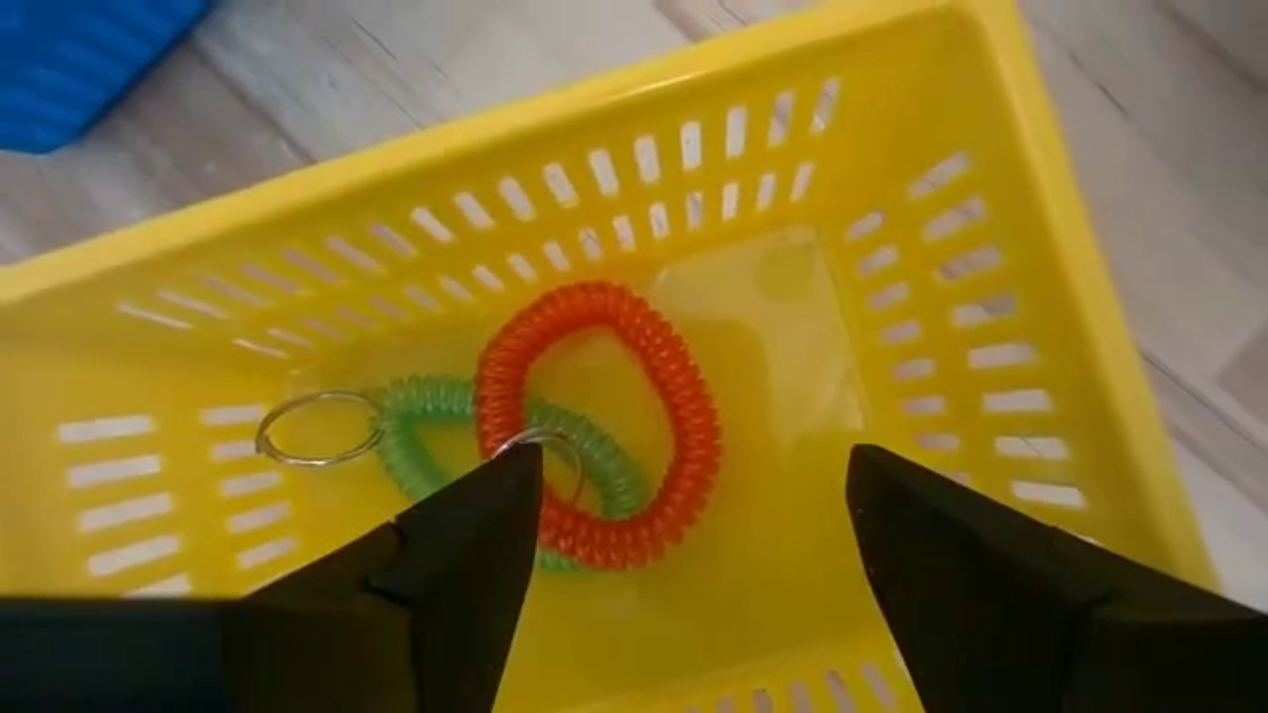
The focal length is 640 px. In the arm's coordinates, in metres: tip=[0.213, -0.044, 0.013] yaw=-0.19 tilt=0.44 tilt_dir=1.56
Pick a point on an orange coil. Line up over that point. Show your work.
Orange coil: pixel (605, 543)
Where the gripper would land: (696, 462)
Error right in the picture ≈ -0.016 m
Error up in the picture ≈ -0.014 m
Picture right, in the arm's axes = (cos(yaw), sin(yaw)) = (cos(-0.19), sin(-0.19)) = (0.982, -0.189)
Picture up, in the arm's axes = (-sin(yaw), cos(yaw)) = (0.189, 0.982)
Move = error right * picture right + error up * picture up = -0.016 * (0.982, -0.189) + (-0.014) * (0.189, 0.982) = (-0.018, -0.011) m
New position = tip + move = (0.213, -0.044) + (-0.018, -0.011) = (0.195, -0.055) m
Length of the move = sqrt((-0.018)^2 + (-0.011)^2) = 0.021 m
Lined up before the move (within 0.02 m)? 0.021 >= 0.02, so no
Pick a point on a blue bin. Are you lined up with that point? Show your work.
Blue bin: pixel (82, 46)
Where the gripper would land: (696, 462)
Error right in the picture ≈ -0.123 m
Error up in the picture ≈ 0.083 m
Picture right, in the arm's axes = (cos(yaw), sin(yaw)) = (cos(-0.19), sin(-0.19)) = (0.982, -0.189)
Picture up, in the arm's axes = (-sin(yaw), cos(yaw)) = (0.189, 0.982)
Move = error right * picture right + error up * picture up = -0.123 * (0.982, -0.189) + 0.083 * (0.189, 0.982) = (-0.105, 0.105) m
New position = tip + move = (0.213, -0.044) + (-0.105, 0.105) = (0.108, 0.061) m
Length of the move = sqrt((-0.105)^2 + 0.105^2) = 0.148 m
Lined up (within 0.02 m)? 0.148 >= 0.02, so no
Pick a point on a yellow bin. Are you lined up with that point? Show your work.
Yellow bin: pixel (803, 175)
Where the gripper would land: (696, 462)
Error right in the picture ≈ 0.020 m
Error up in the picture ≈ 0.052 m
Picture right, in the arm's axes = (cos(yaw), sin(yaw)) = (cos(-0.19), sin(-0.19)) = (0.982, -0.189)
Picture up, in the arm's axes = (-sin(yaw), cos(yaw)) = (0.189, 0.982)
Move = error right * picture right + error up * picture up = 0.020 * (0.982, -0.189) + 0.052 * (0.189, 0.982) = (0.029, 0.047) m
New position = tip + move = (0.213, -0.044) + (0.029, 0.047) = (0.242, 0.003) m
Length of the move = sqrt(0.029^2 + 0.047^2) = 0.055 m
Lined up (within 0.02 m)? 0.055 >= 0.02, so no
